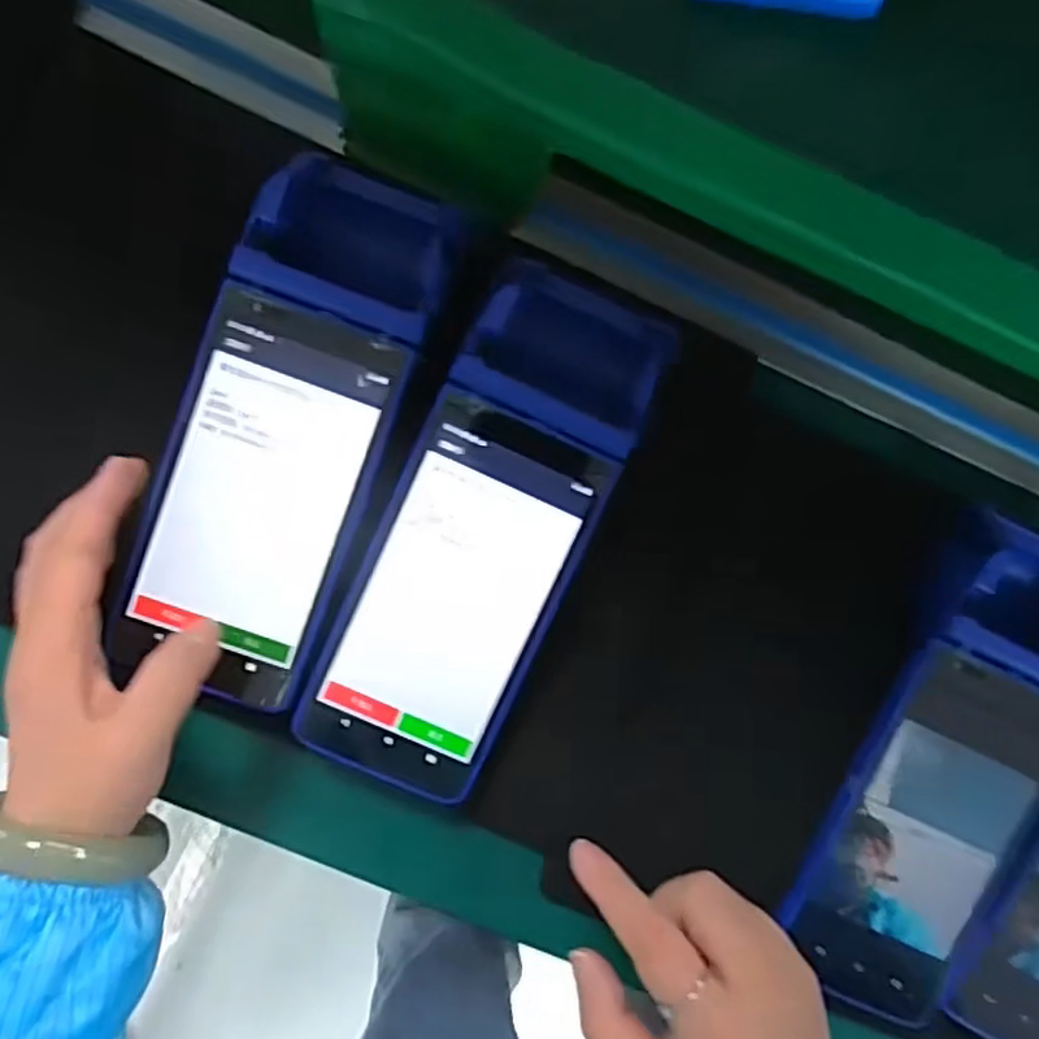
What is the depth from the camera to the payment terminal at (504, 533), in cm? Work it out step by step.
Edges: (598, 292), (371, 773)
Physical size across the view ≈ 22.5 cm
Size in pixels = √((598 - 371)² + (773 - 292)²) = 532 px
Focal length ≈ 800 px
Distance from the camera = focal length · physical size / size in pixels = 800 · 22.5 / 532 = 33.8 cm
